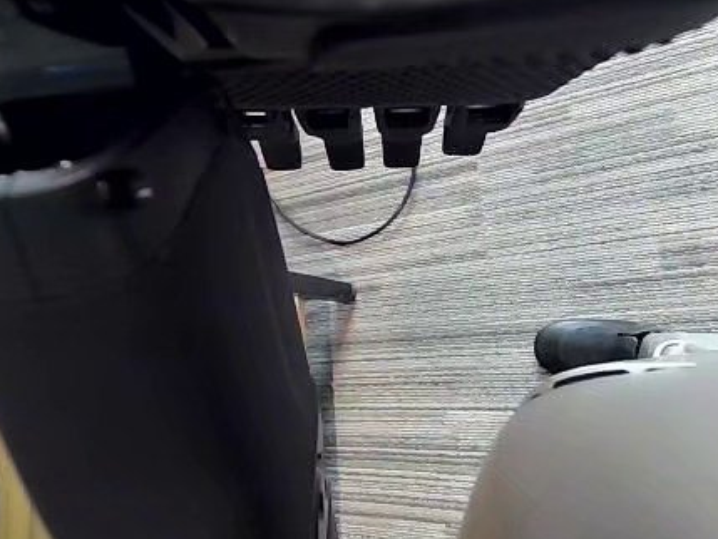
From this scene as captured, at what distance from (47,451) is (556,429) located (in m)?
0.093

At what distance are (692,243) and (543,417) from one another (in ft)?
1.682

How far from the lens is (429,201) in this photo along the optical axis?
658 mm

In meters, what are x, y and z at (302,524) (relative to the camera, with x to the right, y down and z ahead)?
(-0.008, 0.034, 0.071)

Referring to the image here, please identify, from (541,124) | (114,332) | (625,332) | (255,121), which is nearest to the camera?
(114,332)

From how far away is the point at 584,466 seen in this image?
0.096 meters

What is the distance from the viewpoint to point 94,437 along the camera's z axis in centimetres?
5.0

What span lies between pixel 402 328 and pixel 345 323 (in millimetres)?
83

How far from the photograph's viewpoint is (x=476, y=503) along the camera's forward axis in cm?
10.5

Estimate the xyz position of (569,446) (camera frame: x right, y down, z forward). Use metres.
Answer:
(0.041, 0.034, 0.102)

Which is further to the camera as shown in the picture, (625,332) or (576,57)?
(625,332)

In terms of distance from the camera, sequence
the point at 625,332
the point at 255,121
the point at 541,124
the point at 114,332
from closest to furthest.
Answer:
1. the point at 114,332
2. the point at 255,121
3. the point at 625,332
4. the point at 541,124

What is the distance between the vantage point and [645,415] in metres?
0.101

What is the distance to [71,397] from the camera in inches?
1.91

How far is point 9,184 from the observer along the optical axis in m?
0.043

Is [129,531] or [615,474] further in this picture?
[615,474]

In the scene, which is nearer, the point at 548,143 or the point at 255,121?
the point at 255,121

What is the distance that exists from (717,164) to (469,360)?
0.333 m

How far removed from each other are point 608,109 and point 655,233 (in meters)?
0.150

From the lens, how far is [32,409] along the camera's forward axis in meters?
0.048

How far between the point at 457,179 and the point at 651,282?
243 millimetres

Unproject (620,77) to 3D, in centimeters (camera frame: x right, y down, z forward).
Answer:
(29.7, -21.9, 57.1)

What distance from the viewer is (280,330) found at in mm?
64
